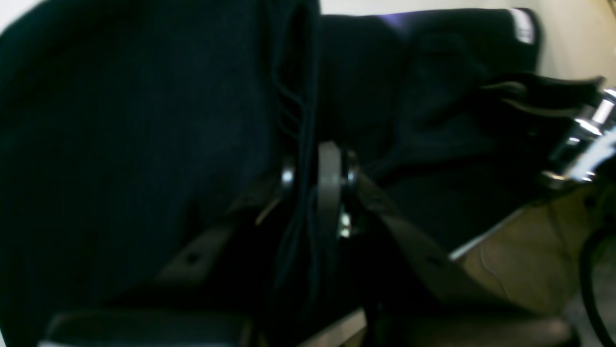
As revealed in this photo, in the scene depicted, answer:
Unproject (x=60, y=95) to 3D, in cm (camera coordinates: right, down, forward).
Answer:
(-13.2, -4.2, 13.4)

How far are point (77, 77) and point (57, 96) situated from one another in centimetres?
1.4

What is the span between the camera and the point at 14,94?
0.406 feet

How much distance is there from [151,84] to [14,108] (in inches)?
2.43

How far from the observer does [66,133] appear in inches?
5.23

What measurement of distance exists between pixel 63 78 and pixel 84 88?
0.033 feet

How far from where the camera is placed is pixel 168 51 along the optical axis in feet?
0.52

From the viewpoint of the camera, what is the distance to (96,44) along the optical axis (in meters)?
0.14

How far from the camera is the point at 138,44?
15.2 cm

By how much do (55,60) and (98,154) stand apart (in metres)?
0.05

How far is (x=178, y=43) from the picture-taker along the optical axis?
0.16 metres

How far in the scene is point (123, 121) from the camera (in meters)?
0.14

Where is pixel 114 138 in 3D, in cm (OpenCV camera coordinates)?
(-10.8, -2.1, 14.1)

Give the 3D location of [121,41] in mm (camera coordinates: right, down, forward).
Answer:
(-110, -78, 149)

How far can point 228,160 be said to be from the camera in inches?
6.08

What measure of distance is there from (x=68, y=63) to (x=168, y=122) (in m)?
0.06

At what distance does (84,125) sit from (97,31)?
0.05 meters

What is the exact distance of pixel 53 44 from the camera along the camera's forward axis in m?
0.13
